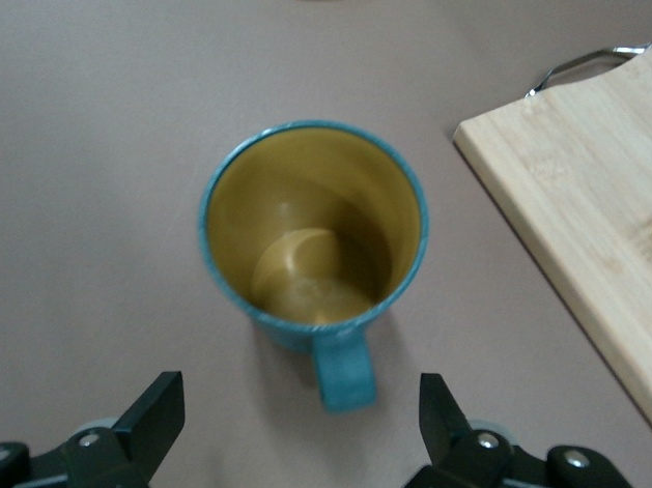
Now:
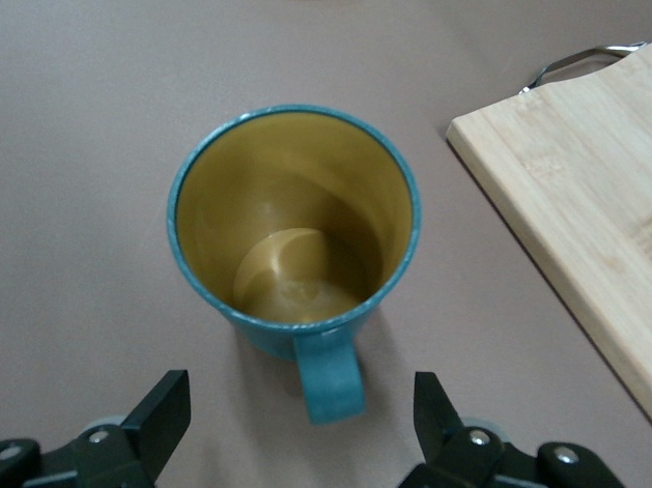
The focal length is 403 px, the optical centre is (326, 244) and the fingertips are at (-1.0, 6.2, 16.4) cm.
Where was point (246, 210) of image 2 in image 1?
[264, 214]
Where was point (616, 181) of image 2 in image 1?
[616, 184]
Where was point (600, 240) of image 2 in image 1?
[599, 242]
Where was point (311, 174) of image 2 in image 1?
[326, 181]
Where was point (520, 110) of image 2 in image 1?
[526, 113]
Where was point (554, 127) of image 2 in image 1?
[558, 131]
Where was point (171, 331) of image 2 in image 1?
[192, 325]
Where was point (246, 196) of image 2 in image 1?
[265, 201]
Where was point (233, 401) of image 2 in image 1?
[251, 390]
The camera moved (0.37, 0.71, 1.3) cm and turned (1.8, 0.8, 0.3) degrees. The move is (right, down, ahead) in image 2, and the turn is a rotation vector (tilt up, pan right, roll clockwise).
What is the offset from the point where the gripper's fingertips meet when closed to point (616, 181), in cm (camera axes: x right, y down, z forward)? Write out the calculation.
Match in image 1: (616, 184)
Lens distortion: small
Without the rotation = (616, 184) rotated by (-1.8, -0.8, -0.3) degrees = (606, 196)
Shift in y = 196 − 181 = 15 px
Pixels from centre = 196 − 244 = -48 px
Depth = (focal length × move down − pixels from centre × move ahead) / shift = (403 × 0.71 − (-48) × 1.3) / 15 = (286.13 − (-62.4)) / 15 = 348.53 / 15 = 23.2 cm
Right of the camera ≈ 16.9 cm
Down from the camera ≈ -3.7 cm
From the fingertips = (right, down, depth) − fingertips = (16.9, -3.7, 23.2) − (-1.0, 6.2, 16.4) = (17.9, -9.9, 6.8) cm
Would closing now pinch that exact spot? no
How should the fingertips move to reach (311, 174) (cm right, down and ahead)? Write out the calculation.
Match in image 1: (326, 181)
Lens distortion: small
Without the rotation = (326, 181) rotated by (-1.8, -0.8, -0.3) degrees = (320, 194)
Shift in y = 194 − 174 = 20 px
Pixels from centre = 194 − 244 = -50 px
Depth = (focal length × move down − pixels from centre × move ahead) / shift = (403 × 0.71 − (-50) × 1.3) / 20 = (286.13 − (-65)) / 20 = 351.13 / 20 = 17.6 cm
Right of the camera = (x − centre x) × depth / focal length = (311 − 326) × 17.6 / 403 = -0.7 cm
Down from the camera = (y − centre y) × depth / focal length = (174 − 244) × 17.6 / 403 = -3.1 cm
From the fingertips = (right, down, depth) − fingertips = (-0.7, -3.1, 17.6) − (-1.0, 6.2, 16.4) = (0.3, -9.3, 1.2) cm
Would closing now pinch that exact spot? no
